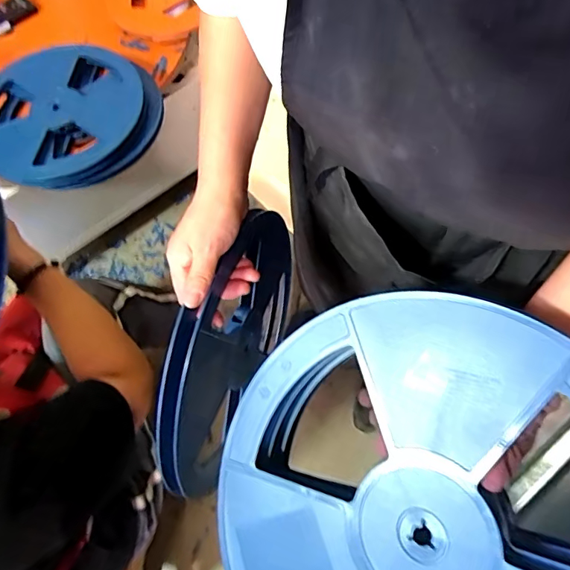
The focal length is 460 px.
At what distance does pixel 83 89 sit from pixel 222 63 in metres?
0.613

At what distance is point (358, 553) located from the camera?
1.157 feet

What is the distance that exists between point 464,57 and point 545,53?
0.124ft

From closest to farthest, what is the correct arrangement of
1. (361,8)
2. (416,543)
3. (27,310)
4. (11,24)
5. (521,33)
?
1. (521,33)
2. (361,8)
3. (416,543)
4. (27,310)
5. (11,24)

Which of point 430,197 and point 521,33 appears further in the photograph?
point 430,197

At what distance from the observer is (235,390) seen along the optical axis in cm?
56.2

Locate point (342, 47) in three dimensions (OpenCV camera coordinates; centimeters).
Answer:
(3.3, -13.6, 24.9)

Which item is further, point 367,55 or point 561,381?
point 561,381

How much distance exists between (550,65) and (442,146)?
0.270 ft

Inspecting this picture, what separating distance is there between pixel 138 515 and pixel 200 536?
0.422 m

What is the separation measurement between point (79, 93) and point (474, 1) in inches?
33.74

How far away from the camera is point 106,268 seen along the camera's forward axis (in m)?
1.315

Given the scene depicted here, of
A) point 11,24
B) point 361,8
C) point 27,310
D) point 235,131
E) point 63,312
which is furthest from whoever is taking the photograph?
point 11,24

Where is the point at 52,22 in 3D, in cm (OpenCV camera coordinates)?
(-54.5, -62.0, 104.3)

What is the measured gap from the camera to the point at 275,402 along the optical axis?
1.300ft

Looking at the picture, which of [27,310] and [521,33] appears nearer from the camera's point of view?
[521,33]

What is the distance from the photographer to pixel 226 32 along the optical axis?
377 millimetres

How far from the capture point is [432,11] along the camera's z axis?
20.1 cm

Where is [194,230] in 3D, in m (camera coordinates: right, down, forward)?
(-0.079, -0.051, 0.411)

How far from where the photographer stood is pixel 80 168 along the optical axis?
31.40 inches

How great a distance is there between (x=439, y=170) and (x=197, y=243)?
0.718 feet

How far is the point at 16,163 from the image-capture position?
861 mm

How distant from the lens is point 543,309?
0.374 m
